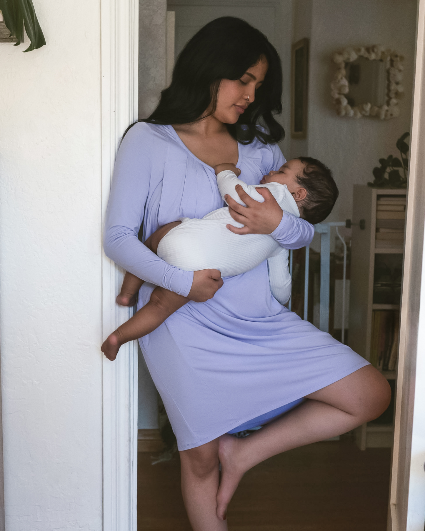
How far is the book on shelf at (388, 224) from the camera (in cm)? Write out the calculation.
Edge pixels: (375, 224), (404, 225)
Physical size ~ 15.1 cm
Apparent size = sqrt((404 - 375)**2 + (225 - 224)**2) = 29 px
Focal length ~ 520 px
Distance from the camera = focal length * physical size / apparent size = 520 * 15.1 / 29 = 270.8 cm
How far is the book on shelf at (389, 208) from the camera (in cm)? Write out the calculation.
Edge pixels: (376, 207), (405, 208)
Physical size ~ 15.0 cm
Apparent size = sqrt((405 - 376)**2 + (208 - 207)**2) = 29 px
Distance from the camera = focal length * physical size / apparent size = 520 * 15.0 / 29 = 269.0 cm
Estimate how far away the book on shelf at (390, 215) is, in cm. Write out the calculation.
Edge pixels: (376, 214), (404, 215)
Physical size ~ 14.9 cm
Apparent size = sqrt((404 - 376)**2 + (215 - 214)**2) = 28 px
Distance from the camera = focal length * physical size / apparent size = 520 * 14.9 / 28 = 276.7 cm
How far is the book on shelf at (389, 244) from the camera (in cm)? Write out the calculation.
Edge pixels: (375, 243), (403, 244)
Physical size ~ 14.9 cm
Apparent size = sqrt((403 - 375)**2 + (244 - 243)**2) = 28 px
Distance from the camera = focal length * physical size / apparent size = 520 * 14.9 / 28 = 276.7 cm
